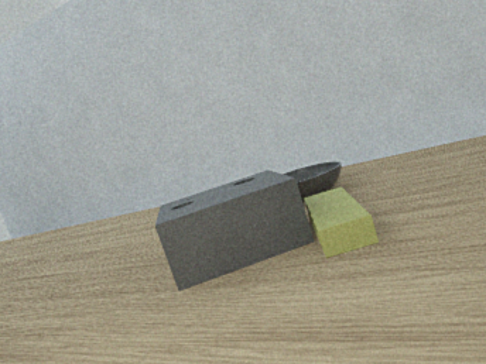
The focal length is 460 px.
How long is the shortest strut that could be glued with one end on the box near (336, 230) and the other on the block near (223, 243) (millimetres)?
4 millimeters
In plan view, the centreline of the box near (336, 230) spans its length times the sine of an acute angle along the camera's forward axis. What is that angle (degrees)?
87°
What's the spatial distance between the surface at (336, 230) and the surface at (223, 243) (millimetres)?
103 millimeters
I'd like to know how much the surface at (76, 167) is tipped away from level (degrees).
90°
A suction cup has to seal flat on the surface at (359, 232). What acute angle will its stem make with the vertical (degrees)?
90°
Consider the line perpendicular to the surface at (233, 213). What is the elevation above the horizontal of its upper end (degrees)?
0°
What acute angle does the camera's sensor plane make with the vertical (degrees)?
7°
